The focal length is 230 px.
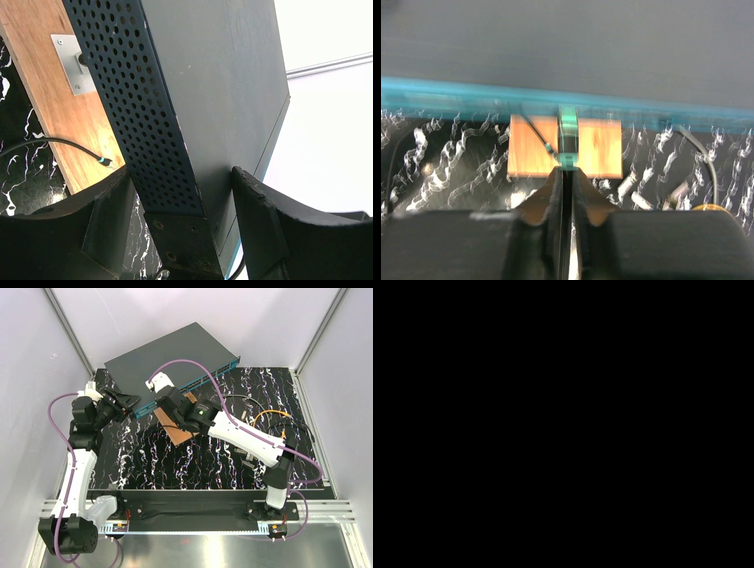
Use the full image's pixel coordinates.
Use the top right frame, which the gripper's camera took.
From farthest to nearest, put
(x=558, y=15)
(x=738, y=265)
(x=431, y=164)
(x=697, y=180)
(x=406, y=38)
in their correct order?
(x=697, y=180) → (x=431, y=164) → (x=558, y=15) → (x=406, y=38) → (x=738, y=265)

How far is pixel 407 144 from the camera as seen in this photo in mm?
363

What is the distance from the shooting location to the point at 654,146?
50.7 cm

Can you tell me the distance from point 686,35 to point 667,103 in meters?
0.05

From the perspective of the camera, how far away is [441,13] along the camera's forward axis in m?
0.10

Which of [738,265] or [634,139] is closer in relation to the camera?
[738,265]

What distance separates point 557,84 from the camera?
11.6 cm

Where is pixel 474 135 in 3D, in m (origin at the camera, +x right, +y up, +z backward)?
(-0.165, 0.011, -0.396)

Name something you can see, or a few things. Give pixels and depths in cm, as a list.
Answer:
- small wooden board [599, 148]: 45.2 cm
- translucent green plug [567, 137]: 13.3 cm

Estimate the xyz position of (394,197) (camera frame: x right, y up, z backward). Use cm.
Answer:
(-27.2, -8.5, -35.0)

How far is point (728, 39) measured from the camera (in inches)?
6.06

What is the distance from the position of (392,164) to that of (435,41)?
0.34 meters

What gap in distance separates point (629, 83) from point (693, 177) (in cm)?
49.1

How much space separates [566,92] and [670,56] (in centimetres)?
7.2

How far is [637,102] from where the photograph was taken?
0.13 meters

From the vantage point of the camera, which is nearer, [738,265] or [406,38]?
[738,265]

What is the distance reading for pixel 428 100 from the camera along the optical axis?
0.11 m

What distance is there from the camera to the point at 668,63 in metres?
0.14
